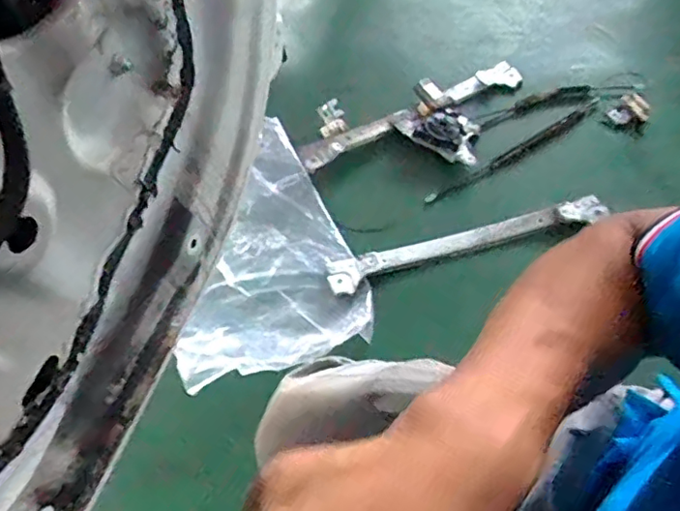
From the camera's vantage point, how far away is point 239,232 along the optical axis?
40.92 inches

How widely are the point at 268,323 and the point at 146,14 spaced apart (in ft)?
2.16

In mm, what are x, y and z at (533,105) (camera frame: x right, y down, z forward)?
(396, -306, 1182)

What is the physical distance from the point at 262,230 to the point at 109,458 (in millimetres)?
667

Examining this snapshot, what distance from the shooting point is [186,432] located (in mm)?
862

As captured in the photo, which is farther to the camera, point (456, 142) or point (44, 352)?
point (456, 142)

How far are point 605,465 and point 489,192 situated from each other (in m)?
0.75

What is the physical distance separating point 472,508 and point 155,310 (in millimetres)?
278

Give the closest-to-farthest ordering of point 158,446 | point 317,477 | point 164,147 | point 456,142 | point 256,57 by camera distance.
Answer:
point 317,477 < point 164,147 < point 256,57 < point 158,446 < point 456,142

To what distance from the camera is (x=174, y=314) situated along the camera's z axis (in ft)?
1.46

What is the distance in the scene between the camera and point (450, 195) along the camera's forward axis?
1167mm

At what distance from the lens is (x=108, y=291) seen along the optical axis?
382 mm

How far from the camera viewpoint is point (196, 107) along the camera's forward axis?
41.5 centimetres

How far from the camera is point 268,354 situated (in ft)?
3.01

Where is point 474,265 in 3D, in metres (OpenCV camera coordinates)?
(0.235, 0.018, 1.012)

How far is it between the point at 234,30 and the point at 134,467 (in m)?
0.65

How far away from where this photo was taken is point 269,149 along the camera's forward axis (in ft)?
3.75

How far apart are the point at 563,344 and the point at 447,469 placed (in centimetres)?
10.0

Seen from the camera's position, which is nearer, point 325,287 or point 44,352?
point 44,352

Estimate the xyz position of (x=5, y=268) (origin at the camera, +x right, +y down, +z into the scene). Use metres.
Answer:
(-0.167, 0.006, 0.294)

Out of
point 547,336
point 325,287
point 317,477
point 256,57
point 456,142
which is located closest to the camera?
point 317,477

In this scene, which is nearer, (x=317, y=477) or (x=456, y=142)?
(x=317, y=477)

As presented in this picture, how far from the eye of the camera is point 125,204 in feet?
1.24
